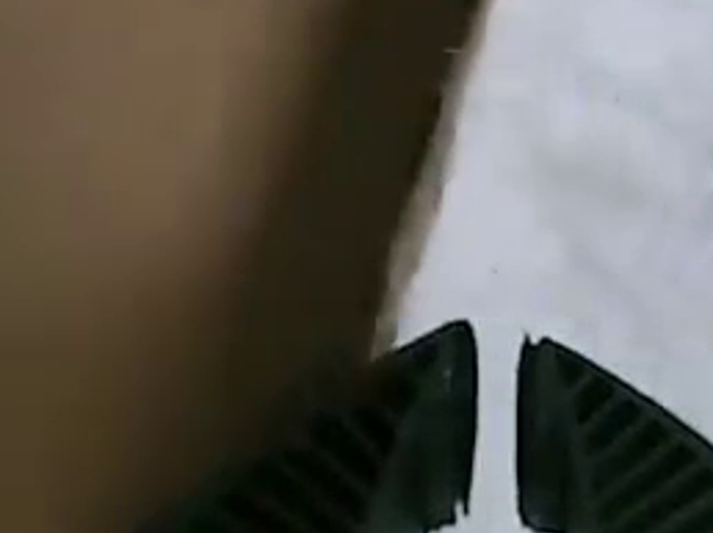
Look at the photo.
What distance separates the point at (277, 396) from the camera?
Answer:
About 17.5 cm.
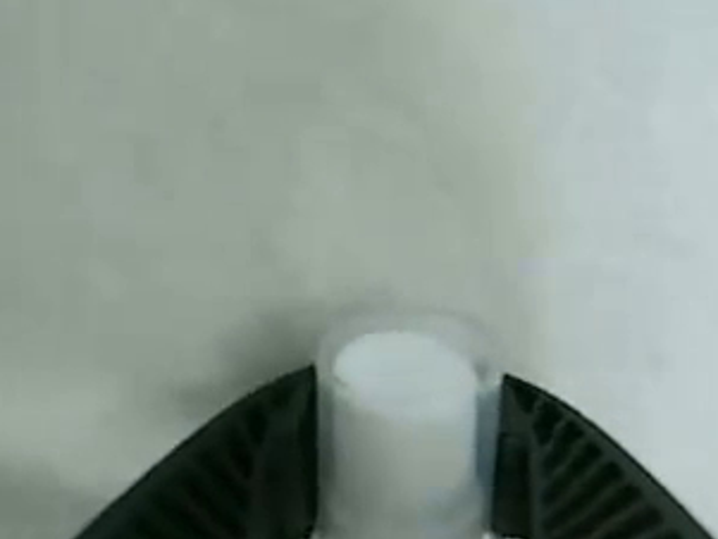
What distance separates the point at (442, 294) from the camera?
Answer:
About 12.8 cm.
